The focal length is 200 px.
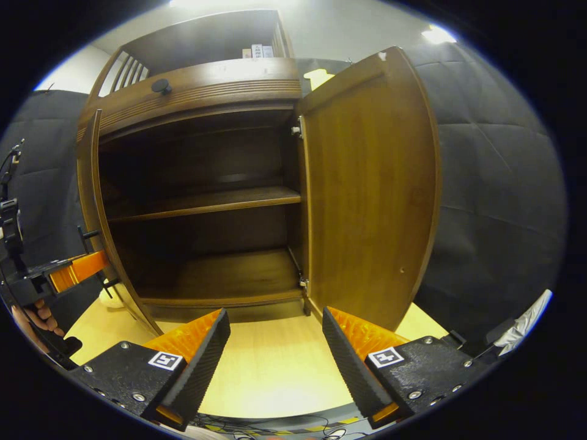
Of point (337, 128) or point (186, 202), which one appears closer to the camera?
point (337, 128)

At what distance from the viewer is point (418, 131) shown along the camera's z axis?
117 mm

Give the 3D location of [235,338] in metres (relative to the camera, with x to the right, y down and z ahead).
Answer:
(-0.147, 0.358, 0.412)

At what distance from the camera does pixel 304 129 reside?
0.32 meters

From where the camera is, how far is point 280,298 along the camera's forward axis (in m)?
0.46

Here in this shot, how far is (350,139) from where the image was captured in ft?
0.69

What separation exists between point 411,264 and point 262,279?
460mm

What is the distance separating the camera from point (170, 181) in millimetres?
591

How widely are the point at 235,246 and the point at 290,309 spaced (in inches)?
13.94

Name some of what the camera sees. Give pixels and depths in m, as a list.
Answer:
- pale wooden floor [261,360]: 0.346 m
- double-door wooden shoe cabinet [200,183]: 0.624 m

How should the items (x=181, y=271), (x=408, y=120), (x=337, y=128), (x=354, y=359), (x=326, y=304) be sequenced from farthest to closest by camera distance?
(x=181, y=271) > (x=326, y=304) > (x=337, y=128) > (x=408, y=120) > (x=354, y=359)

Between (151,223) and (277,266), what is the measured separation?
52.6cm

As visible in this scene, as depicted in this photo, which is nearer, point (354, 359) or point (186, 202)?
point (354, 359)

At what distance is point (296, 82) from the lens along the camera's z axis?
12.20 inches

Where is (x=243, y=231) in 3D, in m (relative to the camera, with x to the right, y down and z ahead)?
(-0.192, 0.049, 0.728)

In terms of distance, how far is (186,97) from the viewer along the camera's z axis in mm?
273

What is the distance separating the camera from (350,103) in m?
0.18

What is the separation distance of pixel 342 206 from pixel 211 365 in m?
0.25
